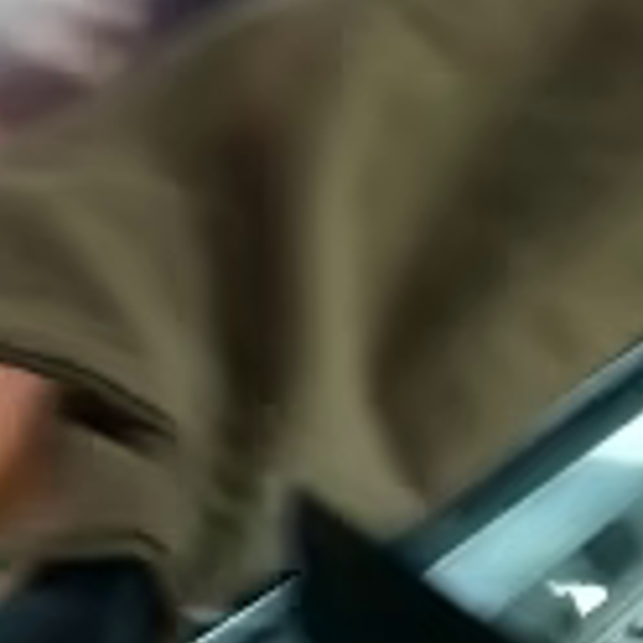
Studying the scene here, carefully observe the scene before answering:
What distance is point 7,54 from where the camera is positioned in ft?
1.38

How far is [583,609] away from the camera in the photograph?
25.34 inches

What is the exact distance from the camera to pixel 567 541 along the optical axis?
63.0 centimetres

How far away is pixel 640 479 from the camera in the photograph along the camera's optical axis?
2.208ft

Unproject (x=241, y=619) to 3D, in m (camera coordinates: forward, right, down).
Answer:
(0.520, -0.034, 0.125)

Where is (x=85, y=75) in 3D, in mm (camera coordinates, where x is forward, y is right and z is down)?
(441, -84, -88)

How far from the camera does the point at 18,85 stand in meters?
0.42

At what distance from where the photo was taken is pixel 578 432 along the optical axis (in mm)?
663

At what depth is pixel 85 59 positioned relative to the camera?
0.44 meters

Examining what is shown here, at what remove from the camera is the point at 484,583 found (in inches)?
23.22

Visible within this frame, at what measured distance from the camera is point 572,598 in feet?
2.09
